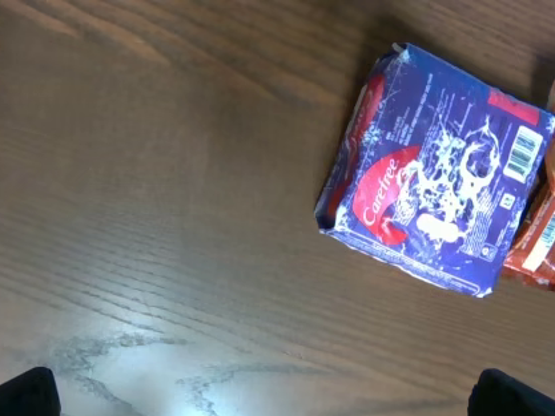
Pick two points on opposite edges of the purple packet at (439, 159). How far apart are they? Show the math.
True size ≈ 12.5 cm
Edges: (397, 267), (472, 76)
Size in pixels = sqrt((472 - 397)^2 + (267 - 76)^2) = 205 px
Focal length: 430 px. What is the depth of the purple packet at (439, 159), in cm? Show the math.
Distance = focal length * true size / size in pixels = 430 * 12.5 / 205 = 26.2 cm
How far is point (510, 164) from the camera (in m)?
0.27
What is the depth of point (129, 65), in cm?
28.7
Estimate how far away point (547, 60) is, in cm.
32.0
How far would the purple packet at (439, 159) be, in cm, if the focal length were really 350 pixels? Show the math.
Distance = focal length * true size / size in pixels = 350 * 12.5 / 205 = 21.3 cm
